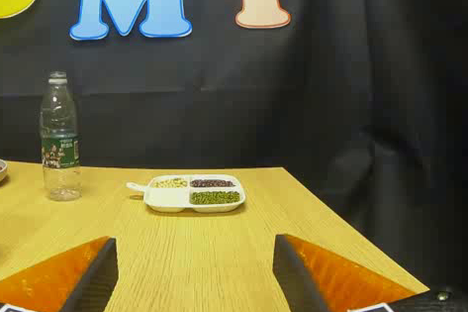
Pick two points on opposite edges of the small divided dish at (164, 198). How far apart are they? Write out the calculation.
True span ~ 15.0 cm
Edge pixels: (142, 193), (244, 193)
Span in the image = 244 - 142 = 102 px
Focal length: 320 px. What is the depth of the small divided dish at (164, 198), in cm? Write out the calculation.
Depth = focal length * true span / span in the image = 320 * 15.0 / 102 = 47.1 cm
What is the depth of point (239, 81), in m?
0.905
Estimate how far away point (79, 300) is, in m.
0.086
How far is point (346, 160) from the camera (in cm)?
90.1
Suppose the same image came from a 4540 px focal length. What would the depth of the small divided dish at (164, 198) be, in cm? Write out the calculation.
Depth = focal length * true span / span in the image = 4540 * 15.0 / 102 = 667.6 cm
